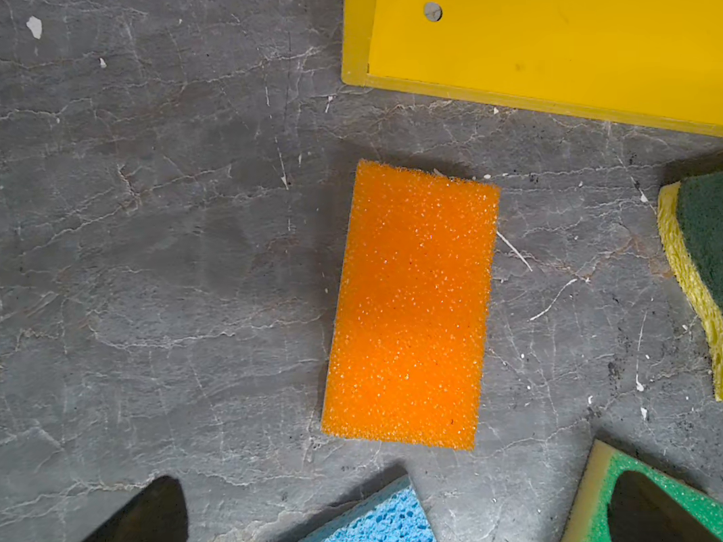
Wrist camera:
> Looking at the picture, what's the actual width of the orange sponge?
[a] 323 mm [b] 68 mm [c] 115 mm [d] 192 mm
[b] 68 mm
